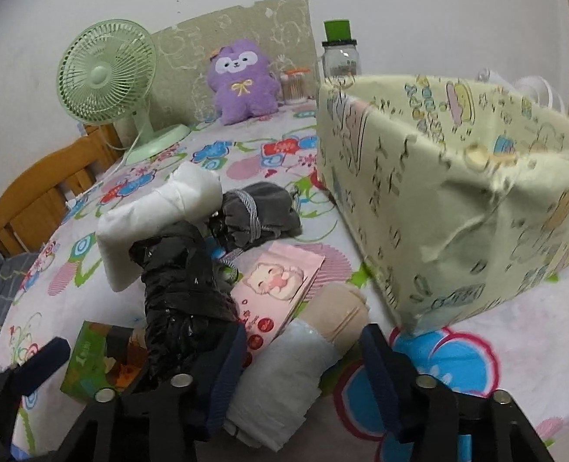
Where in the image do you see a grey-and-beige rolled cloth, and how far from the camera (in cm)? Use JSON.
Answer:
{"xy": [293, 373], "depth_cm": 10.4}

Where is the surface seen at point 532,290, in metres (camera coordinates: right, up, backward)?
(0.158, -0.032, -0.113)

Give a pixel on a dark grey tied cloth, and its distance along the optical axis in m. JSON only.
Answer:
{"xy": [258, 216], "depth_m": 0.179}

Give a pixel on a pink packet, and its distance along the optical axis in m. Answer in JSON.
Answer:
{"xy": [280, 286], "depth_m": 0.153}

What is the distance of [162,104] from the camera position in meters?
0.595

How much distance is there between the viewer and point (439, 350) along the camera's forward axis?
0.354 feet

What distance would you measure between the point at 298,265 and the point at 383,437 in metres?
0.111

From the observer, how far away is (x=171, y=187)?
151mm

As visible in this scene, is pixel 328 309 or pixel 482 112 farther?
pixel 482 112

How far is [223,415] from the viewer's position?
0.072 meters

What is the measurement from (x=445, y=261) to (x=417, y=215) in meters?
0.018

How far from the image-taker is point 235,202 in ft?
0.588

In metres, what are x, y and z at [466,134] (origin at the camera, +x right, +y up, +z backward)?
(0.166, 0.096, -0.197)

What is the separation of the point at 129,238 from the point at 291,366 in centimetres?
10.8

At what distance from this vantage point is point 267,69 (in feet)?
1.645

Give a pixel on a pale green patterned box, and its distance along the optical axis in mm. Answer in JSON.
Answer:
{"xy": [458, 194], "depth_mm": 60}

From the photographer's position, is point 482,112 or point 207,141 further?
point 207,141

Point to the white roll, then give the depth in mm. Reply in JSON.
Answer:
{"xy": [153, 220], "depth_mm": 140}

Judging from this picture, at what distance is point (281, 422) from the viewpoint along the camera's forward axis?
0.088 m

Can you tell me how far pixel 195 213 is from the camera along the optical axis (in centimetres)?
15.9

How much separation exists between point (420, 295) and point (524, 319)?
0.300 feet

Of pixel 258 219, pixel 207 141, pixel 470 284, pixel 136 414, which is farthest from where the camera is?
pixel 207 141
